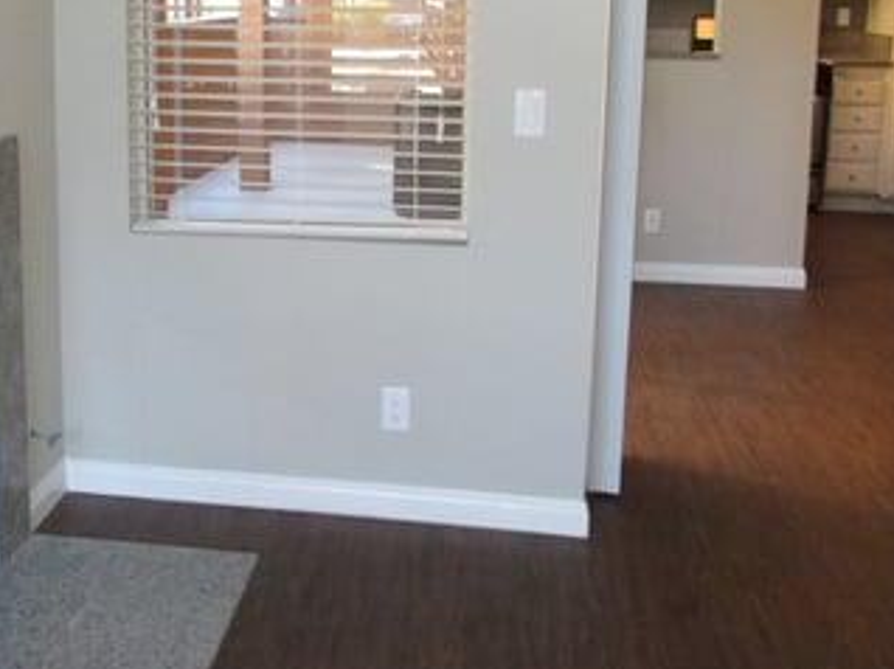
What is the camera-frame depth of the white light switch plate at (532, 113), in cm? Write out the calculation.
Opposite edges: (530, 88), (530, 138)
Physical span across the line of sight: about 12.3 cm
Span in pixels = 138 - 88 = 50 px
Focal length: about 1210 px
Distance from the camera = focal length * physical span / span in pixels = 1210 * 12.3 / 50 = 297.7 cm
